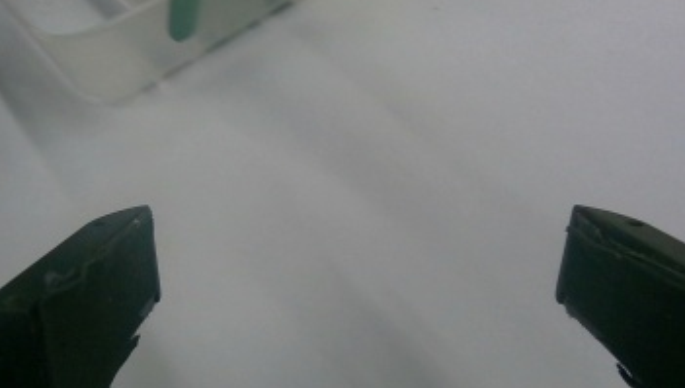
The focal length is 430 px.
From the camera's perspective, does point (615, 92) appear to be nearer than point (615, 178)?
No

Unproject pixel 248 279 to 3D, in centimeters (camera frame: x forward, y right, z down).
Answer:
(17.6, -3.9, 3.6)

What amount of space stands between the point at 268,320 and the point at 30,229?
11.8cm

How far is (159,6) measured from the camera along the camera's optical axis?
19.3cm

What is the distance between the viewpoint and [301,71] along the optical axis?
239 mm

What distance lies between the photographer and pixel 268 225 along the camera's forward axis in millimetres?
189

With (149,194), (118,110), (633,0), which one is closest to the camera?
(149,194)

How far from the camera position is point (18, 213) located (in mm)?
187

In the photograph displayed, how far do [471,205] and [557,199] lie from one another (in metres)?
0.040

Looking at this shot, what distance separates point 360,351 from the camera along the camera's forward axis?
163 mm

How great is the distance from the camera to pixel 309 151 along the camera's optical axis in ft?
0.693

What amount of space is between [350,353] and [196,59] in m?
0.181

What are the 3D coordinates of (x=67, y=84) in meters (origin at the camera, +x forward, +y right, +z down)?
(0.229, -0.154, -0.061)

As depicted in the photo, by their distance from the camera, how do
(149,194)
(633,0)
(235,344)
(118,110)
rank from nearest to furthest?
(235,344)
(149,194)
(118,110)
(633,0)

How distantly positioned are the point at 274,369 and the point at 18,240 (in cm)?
12.9

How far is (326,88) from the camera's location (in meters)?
0.233

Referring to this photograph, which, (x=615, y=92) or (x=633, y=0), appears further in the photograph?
(x=633, y=0)

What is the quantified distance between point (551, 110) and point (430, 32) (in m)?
0.084

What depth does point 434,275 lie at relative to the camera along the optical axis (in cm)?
17.9

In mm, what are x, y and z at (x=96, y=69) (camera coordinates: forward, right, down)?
(196, -118, -60)

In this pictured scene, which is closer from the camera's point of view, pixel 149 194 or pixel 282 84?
pixel 149 194

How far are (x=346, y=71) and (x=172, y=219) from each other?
12.4 centimetres

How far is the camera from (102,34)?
182 millimetres
